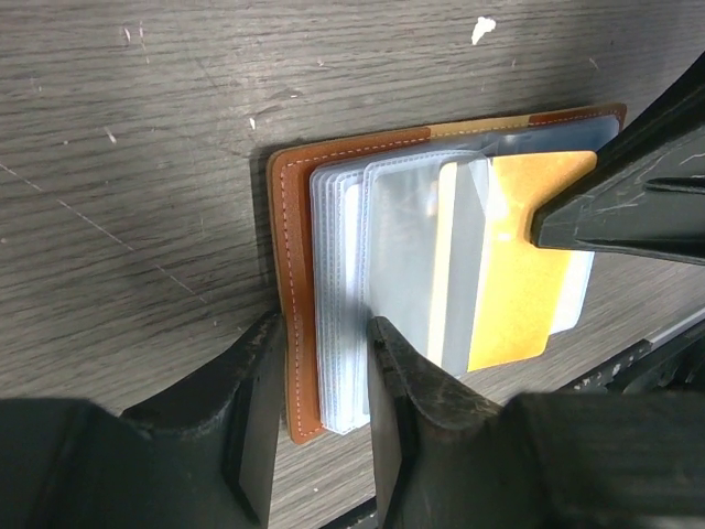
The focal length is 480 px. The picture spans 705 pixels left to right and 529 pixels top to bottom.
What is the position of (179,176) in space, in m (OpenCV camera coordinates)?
(-0.044, -0.022, 0.118)

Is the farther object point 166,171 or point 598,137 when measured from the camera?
point 598,137

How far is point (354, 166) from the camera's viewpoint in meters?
0.130

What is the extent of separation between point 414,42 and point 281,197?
0.061 metres

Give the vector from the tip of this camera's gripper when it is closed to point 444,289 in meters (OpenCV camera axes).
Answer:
(0.040, -0.010, 0.013)

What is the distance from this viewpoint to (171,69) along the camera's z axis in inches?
4.25

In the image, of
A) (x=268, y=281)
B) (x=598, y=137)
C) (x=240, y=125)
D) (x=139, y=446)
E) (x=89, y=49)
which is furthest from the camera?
(x=598, y=137)

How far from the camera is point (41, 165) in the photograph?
0.100m

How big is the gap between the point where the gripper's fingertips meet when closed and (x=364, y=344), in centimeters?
1.5

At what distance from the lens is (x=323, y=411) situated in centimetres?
16.4

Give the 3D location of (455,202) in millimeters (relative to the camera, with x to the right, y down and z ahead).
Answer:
(32, -19, 151)

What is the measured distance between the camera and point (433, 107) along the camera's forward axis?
15.4cm

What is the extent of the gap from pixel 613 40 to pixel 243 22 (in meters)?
0.152

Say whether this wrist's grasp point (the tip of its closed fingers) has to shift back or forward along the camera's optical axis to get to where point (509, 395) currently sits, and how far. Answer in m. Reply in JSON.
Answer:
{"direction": "forward", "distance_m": 0.102}

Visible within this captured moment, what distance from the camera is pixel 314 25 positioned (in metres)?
0.122

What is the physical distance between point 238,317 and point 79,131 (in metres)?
0.066

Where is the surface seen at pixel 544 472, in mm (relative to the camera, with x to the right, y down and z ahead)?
(13, 14, 32)

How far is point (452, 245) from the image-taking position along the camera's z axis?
0.157 metres

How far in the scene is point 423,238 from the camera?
150 mm

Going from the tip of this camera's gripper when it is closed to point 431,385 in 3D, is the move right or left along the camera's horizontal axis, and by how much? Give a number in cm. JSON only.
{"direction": "right", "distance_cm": 2.4}

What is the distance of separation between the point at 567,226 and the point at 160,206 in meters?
0.125

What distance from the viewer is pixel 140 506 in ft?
0.139

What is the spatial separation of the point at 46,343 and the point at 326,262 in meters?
0.075

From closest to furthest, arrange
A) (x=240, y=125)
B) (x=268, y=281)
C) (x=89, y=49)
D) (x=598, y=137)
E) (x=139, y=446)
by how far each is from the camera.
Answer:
(x=139, y=446) < (x=89, y=49) < (x=240, y=125) < (x=268, y=281) < (x=598, y=137)

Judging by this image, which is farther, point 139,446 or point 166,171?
point 166,171

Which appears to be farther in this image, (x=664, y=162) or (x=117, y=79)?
(x=664, y=162)

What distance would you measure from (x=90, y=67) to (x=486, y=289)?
0.135 meters
